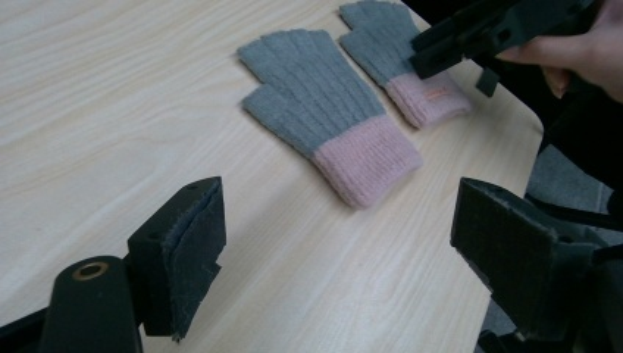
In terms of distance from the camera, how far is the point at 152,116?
0.20 metres

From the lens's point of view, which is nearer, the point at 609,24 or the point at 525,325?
the point at 525,325

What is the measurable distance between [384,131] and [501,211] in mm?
173

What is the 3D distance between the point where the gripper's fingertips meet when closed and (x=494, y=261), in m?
0.05

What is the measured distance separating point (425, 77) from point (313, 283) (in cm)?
20.7

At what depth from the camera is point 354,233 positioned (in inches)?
8.54

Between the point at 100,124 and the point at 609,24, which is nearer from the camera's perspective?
the point at 100,124

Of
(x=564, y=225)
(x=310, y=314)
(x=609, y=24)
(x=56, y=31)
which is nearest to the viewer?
(x=564, y=225)

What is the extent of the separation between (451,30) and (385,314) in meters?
0.26

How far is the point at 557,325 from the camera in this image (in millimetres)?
68

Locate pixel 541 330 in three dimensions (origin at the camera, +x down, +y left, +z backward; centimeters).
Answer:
(3.3, -5.0, -6.8)

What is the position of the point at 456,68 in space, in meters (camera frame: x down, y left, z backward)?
(-0.119, -0.159, -0.348)

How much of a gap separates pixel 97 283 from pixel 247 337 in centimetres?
12.6

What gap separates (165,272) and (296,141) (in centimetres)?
16.3

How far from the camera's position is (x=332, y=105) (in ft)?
0.81

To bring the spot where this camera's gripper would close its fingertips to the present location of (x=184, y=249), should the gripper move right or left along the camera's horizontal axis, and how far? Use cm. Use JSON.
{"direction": "left", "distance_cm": 3.9}

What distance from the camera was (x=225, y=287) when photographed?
0.576ft

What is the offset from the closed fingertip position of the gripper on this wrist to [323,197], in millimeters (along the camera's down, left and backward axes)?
(7, 1, -108)

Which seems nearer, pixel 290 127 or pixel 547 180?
pixel 290 127

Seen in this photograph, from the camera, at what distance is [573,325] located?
0.218ft

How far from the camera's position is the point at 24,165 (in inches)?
6.64

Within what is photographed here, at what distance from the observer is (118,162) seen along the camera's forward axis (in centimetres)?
18.6

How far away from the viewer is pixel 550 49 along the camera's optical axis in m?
0.25

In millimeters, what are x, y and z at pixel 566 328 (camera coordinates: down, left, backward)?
(33, -55, -68)

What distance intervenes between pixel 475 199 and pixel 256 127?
0.555 ft

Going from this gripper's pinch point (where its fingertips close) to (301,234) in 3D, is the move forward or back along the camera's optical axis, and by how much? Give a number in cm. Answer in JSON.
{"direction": "forward", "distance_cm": 9.1}

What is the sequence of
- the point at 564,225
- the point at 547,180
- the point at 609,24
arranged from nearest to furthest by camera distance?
the point at 564,225 → the point at 609,24 → the point at 547,180
